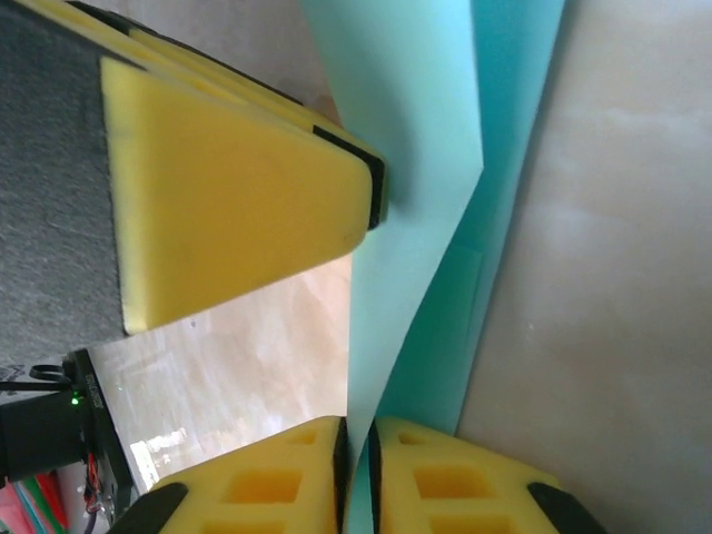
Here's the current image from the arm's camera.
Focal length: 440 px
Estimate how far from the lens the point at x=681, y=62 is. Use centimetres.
approx. 5.4 cm
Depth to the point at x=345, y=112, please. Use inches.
approx. 3.8 in
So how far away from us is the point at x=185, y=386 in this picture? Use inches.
approx. 8.1 in
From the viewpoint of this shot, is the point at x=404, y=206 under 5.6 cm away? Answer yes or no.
no
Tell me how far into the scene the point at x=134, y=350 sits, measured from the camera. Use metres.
approx. 0.275 m
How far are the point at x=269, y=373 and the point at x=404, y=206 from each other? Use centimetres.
approx. 8.2 cm
